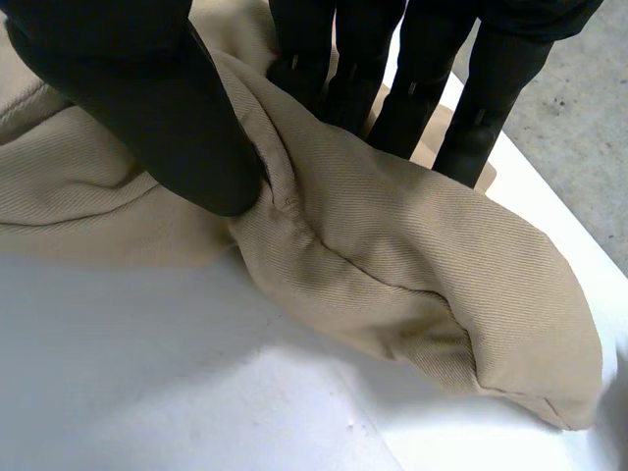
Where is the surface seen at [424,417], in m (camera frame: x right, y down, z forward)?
(0.048, 0.079, 0.163)

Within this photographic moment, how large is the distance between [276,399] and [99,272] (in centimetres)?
6.9

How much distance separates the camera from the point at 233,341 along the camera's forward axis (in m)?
0.129

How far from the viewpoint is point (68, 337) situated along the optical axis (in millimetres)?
102

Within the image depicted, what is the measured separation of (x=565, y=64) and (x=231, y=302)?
0.588 m

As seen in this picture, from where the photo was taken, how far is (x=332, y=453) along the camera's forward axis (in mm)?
130

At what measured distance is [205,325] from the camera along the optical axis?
12.6 cm

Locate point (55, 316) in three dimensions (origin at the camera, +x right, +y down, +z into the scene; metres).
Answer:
(-0.068, 0.023, 0.102)

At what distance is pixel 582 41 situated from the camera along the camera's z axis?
1.636 feet

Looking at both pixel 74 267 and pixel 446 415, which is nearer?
pixel 74 267

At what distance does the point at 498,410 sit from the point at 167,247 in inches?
7.15

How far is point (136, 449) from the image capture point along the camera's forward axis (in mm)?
98

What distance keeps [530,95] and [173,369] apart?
611 mm

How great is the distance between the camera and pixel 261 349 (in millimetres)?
134

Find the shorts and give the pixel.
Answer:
(412, 266)

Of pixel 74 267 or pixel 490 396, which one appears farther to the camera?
pixel 490 396

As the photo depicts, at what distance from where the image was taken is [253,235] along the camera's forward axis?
0.406 ft

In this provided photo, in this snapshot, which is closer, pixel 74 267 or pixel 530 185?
pixel 74 267
